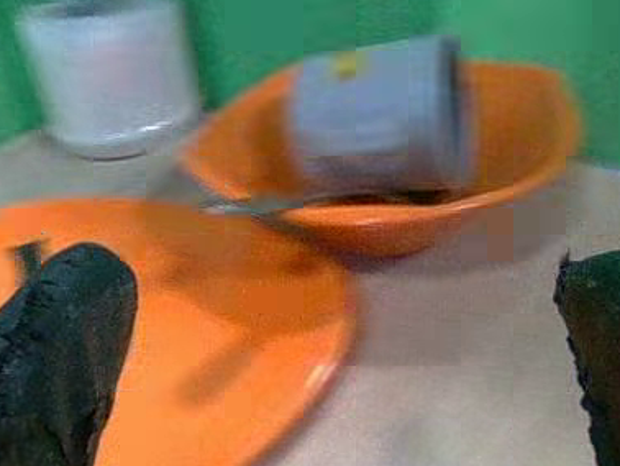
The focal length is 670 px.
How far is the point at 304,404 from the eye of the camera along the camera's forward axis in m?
0.256

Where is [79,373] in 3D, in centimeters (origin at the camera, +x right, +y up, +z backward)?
(-2.7, -1.6, -7.8)

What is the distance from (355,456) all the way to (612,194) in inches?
8.62

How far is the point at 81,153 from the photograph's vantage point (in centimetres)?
47.4

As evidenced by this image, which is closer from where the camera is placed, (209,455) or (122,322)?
(122,322)

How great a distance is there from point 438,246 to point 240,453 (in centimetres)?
15.3

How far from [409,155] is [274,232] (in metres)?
0.083

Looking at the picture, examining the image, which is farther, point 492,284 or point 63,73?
point 63,73

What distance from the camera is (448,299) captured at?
0.307 metres

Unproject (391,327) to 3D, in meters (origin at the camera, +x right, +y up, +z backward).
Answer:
(0.036, -0.042, -0.295)

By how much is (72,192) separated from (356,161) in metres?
0.212

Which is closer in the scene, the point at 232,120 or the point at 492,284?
the point at 492,284

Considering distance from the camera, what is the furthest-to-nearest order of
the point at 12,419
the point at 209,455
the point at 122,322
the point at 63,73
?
the point at 63,73 > the point at 209,455 > the point at 122,322 > the point at 12,419

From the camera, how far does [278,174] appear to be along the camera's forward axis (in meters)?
0.380

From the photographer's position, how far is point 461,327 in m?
0.291

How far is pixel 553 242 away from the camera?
335mm

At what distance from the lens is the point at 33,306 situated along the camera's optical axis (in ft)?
0.244

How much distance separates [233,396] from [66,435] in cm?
19.6

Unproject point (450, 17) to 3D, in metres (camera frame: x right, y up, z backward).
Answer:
(0.084, 0.129, -0.399)

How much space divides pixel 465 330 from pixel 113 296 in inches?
8.78

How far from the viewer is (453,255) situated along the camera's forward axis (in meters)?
0.334

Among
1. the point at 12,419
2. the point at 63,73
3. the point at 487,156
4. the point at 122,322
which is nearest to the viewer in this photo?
the point at 12,419

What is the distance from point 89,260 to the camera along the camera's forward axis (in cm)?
9.1
